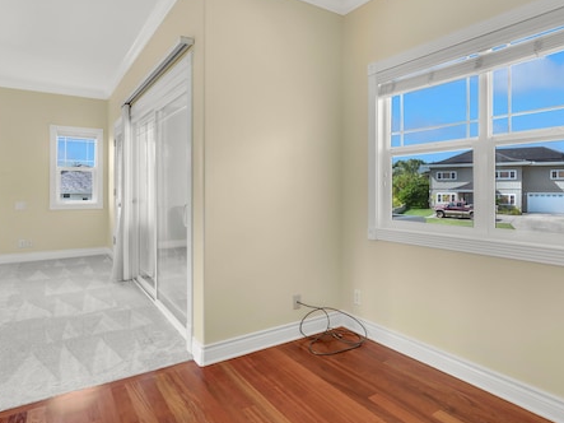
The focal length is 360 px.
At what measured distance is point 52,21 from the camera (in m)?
3.62

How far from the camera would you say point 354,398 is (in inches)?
82.0

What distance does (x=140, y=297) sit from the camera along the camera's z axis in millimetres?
4071

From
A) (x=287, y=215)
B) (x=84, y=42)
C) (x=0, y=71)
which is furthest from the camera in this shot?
(x=0, y=71)

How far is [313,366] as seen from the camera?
2462 mm

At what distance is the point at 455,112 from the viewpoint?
231 cm

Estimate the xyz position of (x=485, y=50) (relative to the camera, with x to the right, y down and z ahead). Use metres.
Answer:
(1.22, -0.96, 2.03)

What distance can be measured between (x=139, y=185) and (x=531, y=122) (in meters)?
4.00

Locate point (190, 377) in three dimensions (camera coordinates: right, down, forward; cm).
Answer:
(-57, 104, 238)

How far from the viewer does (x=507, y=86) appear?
2.02 m

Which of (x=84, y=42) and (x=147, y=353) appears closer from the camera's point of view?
(x=147, y=353)

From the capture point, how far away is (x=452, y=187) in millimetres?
2352

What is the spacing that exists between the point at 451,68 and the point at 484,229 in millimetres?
1047

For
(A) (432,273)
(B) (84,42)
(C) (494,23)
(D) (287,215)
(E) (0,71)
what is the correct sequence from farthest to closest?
(E) (0,71) → (B) (84,42) → (D) (287,215) → (A) (432,273) → (C) (494,23)

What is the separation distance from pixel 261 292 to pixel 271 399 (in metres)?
0.78

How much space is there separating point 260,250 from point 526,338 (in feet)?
5.69

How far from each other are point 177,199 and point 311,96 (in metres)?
1.48

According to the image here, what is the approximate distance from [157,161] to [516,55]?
10.4 feet

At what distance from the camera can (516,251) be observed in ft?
6.30

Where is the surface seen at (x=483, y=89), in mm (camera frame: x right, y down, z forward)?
(1250, -754, 2123)

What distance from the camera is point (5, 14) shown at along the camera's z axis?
3.51 meters

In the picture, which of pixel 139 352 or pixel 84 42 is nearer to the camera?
pixel 139 352

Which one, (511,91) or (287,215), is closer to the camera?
(511,91)
